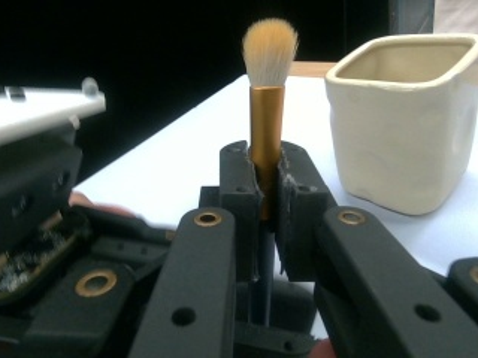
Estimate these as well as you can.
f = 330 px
Grasp planning: width of the cream cup, in centimetres? Roughly is fine.
=> Around 10 centimetres.
What's the depth to the cream cup, in centimetres? Roughly is fine.
=> Around 19 centimetres.
Measure how far the makeup brush at column 266, row 112 and the cream cup at column 404, row 118 are from each other. I need it in centimetres. Roughly is fine.
=> Around 13 centimetres.
Distance of the makeup brush from the lens, in centimetres? Roughly is fine.
=> Around 10 centimetres.
